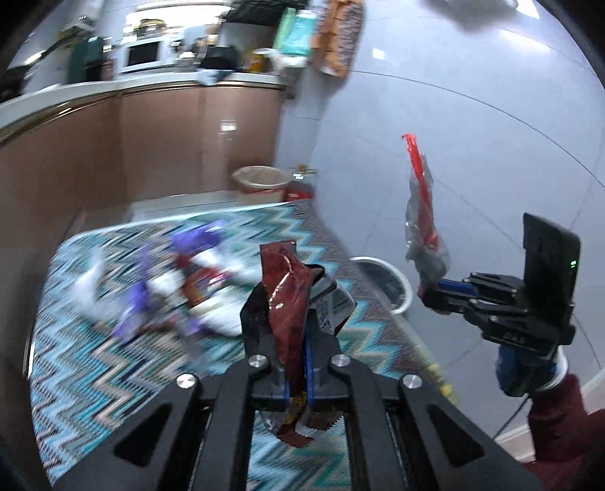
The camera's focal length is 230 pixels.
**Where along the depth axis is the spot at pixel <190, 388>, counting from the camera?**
About 65 mm from the camera.

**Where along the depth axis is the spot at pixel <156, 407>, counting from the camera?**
About 54 mm from the camera.

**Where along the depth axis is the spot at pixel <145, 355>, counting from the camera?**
About 221 mm from the camera.

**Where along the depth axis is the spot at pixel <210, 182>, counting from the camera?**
About 1264 mm from the camera.

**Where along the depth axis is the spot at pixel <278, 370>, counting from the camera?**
About 80 mm from the camera.

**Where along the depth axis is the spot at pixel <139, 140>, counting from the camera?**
About 892 mm from the camera.

